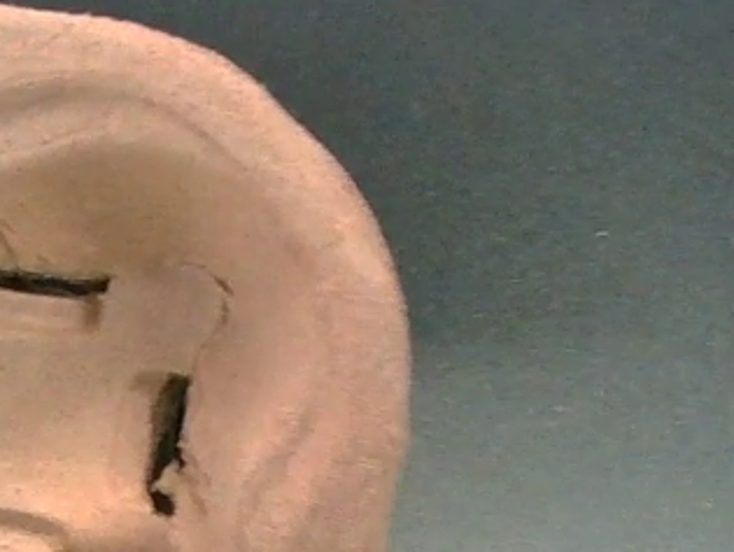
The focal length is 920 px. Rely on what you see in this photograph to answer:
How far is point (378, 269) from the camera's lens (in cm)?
9.5

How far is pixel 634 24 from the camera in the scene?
0.166 m

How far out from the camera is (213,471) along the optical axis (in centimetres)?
11.0

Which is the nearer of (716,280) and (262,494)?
(262,494)

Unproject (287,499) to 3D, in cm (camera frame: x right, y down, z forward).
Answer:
(-0.8, 2.3, 9.4)

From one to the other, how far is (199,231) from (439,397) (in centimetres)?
6.8

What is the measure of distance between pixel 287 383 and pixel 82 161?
3.2 cm

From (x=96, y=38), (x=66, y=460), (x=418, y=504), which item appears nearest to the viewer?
(x=96, y=38)

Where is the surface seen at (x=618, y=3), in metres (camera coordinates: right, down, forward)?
(0.044, -0.047, 0.166)

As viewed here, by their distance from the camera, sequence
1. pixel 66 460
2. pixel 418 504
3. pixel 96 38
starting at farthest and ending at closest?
pixel 418 504
pixel 66 460
pixel 96 38

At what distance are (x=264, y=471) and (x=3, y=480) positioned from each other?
0.061 m

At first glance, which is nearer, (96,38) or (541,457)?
(96,38)

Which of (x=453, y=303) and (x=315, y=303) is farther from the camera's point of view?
(x=453, y=303)

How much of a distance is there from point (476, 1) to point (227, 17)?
4.3 centimetres

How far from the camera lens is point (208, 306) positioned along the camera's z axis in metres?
0.129

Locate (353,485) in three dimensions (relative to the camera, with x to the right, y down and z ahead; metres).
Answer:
(-0.002, 0.022, 0.094)

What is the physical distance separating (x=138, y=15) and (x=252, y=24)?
0.020 m

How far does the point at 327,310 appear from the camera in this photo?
0.094 m

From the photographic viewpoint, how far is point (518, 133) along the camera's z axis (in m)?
0.165

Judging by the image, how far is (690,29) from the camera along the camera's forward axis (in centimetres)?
16.6

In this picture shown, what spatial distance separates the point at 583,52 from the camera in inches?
6.52

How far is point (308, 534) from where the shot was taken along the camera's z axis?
0.094 meters
